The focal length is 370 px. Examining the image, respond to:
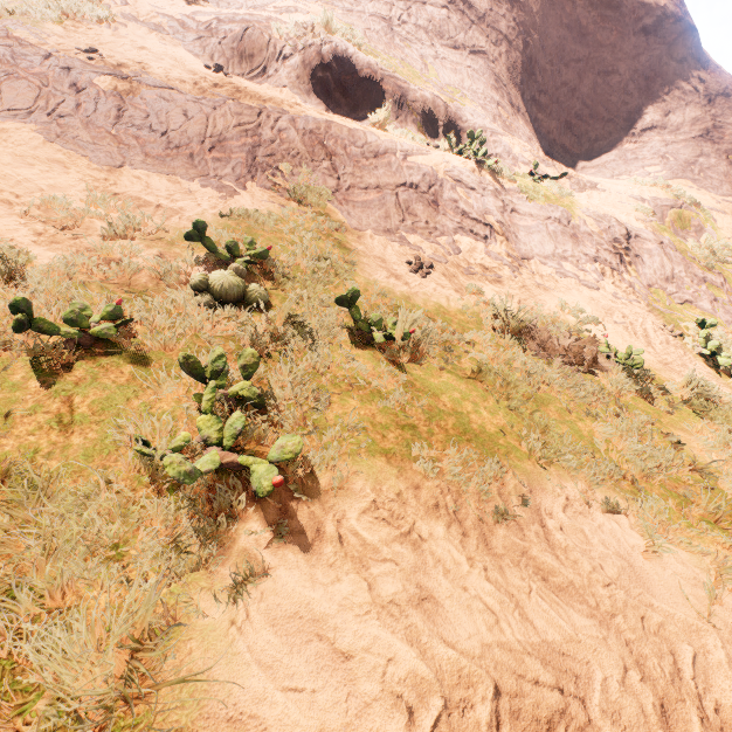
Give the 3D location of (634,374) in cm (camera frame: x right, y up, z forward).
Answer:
(344, -11, 477)

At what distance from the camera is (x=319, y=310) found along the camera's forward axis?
3798 millimetres

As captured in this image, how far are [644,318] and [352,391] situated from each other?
6201mm

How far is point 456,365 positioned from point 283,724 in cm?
302

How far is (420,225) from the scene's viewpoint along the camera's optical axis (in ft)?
19.6

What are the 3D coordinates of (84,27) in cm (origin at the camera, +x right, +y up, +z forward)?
(-510, 614, 682)

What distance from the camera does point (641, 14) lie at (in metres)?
13.3

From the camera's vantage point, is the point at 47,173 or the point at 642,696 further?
the point at 47,173

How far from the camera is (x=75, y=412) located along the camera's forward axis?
79.7 inches

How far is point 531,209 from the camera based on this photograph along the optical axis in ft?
23.0

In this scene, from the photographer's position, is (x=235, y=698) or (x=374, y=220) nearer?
(x=235, y=698)

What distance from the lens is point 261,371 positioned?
102 inches

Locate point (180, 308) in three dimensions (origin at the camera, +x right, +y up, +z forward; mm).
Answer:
(-1544, 482, 3127)

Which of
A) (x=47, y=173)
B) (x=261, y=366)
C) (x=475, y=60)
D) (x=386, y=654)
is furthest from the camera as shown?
(x=475, y=60)

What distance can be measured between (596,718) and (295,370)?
2.30m

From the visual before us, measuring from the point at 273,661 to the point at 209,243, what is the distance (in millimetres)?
3580

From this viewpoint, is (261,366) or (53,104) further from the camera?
(53,104)

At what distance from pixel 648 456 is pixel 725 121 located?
1771cm

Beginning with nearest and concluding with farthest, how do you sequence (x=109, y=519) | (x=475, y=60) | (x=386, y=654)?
(x=386, y=654) → (x=109, y=519) → (x=475, y=60)

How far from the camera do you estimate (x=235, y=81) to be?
23.0ft

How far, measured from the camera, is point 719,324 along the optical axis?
7.23 m

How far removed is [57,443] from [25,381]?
552 mm

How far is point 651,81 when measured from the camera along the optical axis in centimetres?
1358
